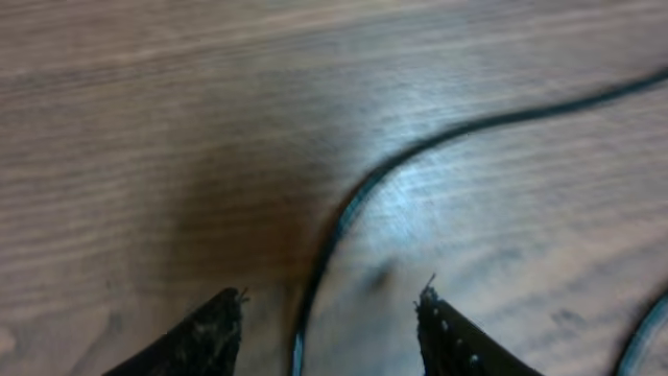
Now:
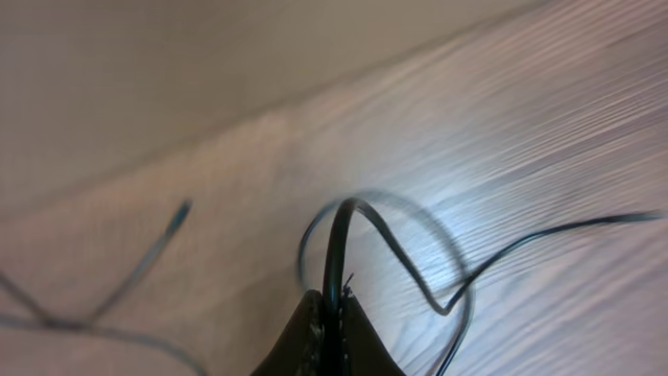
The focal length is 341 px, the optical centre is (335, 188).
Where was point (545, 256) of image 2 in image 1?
[602, 210]
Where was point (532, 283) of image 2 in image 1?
[550, 268]
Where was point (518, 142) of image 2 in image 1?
out of view
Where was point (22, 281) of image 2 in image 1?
out of view
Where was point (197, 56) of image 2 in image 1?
out of view
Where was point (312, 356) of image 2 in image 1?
on the gripper
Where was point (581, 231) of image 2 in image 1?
out of view
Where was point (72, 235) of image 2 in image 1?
out of view
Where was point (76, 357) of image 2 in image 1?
out of view
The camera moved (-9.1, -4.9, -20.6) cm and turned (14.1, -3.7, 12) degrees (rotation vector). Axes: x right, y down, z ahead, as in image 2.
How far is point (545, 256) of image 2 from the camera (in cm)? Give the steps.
Match in image 1: (602, 210)
Lens distortion: small
Without the rotation = (602, 210) rotated by (-14.1, 3.7, -12) degrees = (655, 236)
Disparity in x = 655 - 545 = 110 px
Pixels from centre = 655 - 335 = 320 px
Depth = (focal length · move right - pixels from centre · move ahead) / disparity = (341 · (-9.1) - 320 · (-20.6)) / 110 = (-3103.1 - (-6592)) / 110 = 3488.9 / 110 = 31.7 cm
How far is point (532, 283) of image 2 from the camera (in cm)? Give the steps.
Match in image 1: (550, 268)
Lens distortion: small
Without the rotation = (550, 268) rotated by (-14.1, 3.7, -12) degrees = (624, 312)
Disparity in x = 624 - 532 = 92 px
Pixels from centre = 624 - 335 = 289 px
Depth = (focal length · move right - pixels from centre · move ahead) / disparity = (341 · (-9.1) - 289 · (-20.6)) / 92 = (-3103.1 - (-5953.4)) / 92 = 2850.3 / 92 = 31.0 cm
